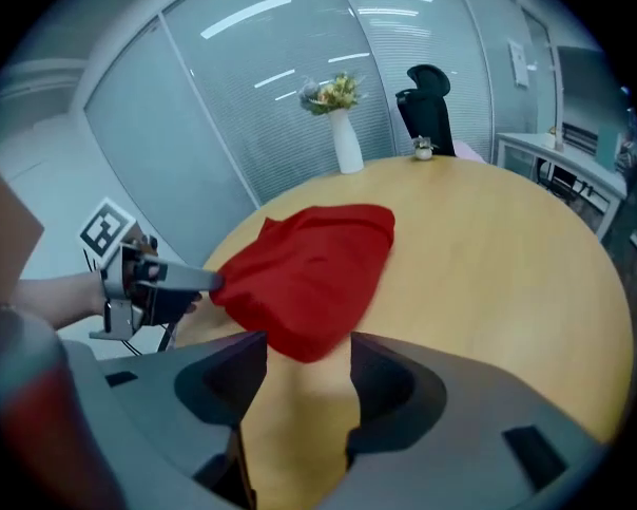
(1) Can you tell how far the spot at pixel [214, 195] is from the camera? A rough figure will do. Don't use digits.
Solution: One thousand one millimetres.
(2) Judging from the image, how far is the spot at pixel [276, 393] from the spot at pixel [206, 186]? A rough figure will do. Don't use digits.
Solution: One thousand two hundred ninety-five millimetres.
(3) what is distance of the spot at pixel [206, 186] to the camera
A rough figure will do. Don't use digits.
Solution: Nine hundred forty-five millimetres.
